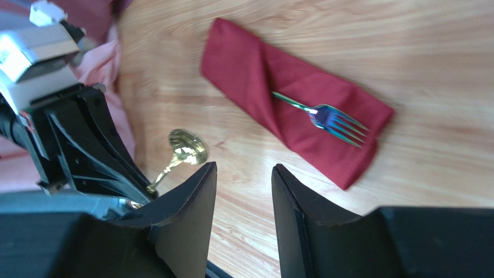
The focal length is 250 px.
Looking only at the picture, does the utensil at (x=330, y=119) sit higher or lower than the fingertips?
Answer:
higher
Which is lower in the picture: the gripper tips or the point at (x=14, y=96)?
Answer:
the gripper tips
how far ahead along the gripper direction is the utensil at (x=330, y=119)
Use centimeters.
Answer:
8.4 centimeters
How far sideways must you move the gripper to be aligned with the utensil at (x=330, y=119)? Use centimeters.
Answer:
right 8.3 centimeters
